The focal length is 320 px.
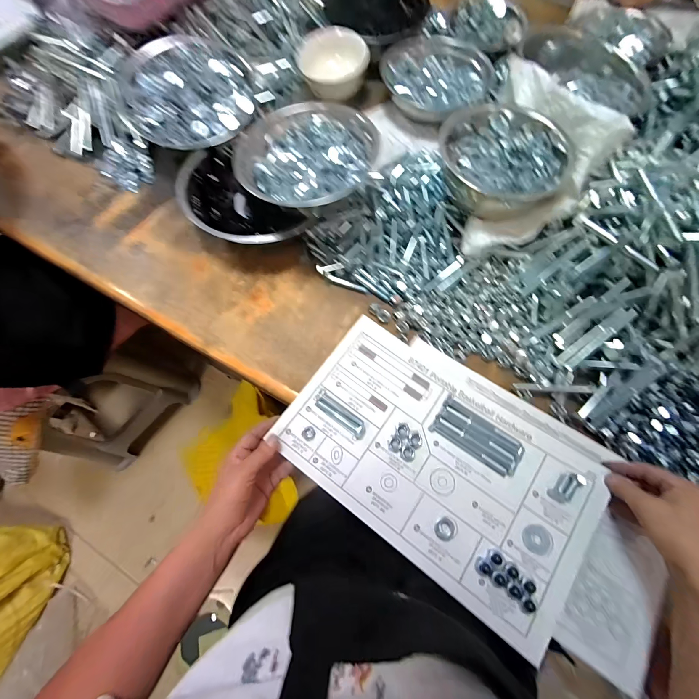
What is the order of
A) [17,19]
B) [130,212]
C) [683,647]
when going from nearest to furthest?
[683,647] → [130,212] → [17,19]

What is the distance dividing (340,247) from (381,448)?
321mm

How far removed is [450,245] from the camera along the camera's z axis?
49.1 cm

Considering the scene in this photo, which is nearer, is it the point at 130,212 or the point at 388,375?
the point at 388,375

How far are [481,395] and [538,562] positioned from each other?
0.657 feet

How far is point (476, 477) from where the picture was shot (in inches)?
15.87

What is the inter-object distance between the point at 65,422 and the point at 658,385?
5.591ft

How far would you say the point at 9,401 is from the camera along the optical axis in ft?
2.09

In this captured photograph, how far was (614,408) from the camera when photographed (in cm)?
43.5

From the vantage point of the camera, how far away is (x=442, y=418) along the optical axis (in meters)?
0.43

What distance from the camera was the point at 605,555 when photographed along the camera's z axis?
1.222 ft

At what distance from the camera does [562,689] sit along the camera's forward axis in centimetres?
83.4

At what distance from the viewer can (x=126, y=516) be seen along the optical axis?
1.13 meters

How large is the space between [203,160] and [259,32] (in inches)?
17.38

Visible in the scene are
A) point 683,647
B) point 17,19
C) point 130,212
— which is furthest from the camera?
point 17,19

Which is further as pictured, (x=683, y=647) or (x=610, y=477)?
(x=610, y=477)

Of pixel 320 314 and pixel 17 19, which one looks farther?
pixel 17 19

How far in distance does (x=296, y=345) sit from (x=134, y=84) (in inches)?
24.29

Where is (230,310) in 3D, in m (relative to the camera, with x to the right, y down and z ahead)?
(-0.193, -0.064, 0.513)

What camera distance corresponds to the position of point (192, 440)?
123.3cm

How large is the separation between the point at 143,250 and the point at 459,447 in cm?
61.8

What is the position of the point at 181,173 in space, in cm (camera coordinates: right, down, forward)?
(-28.3, -29.8, 53.7)

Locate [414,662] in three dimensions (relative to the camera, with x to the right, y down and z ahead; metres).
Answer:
(0.047, 0.225, 0.228)
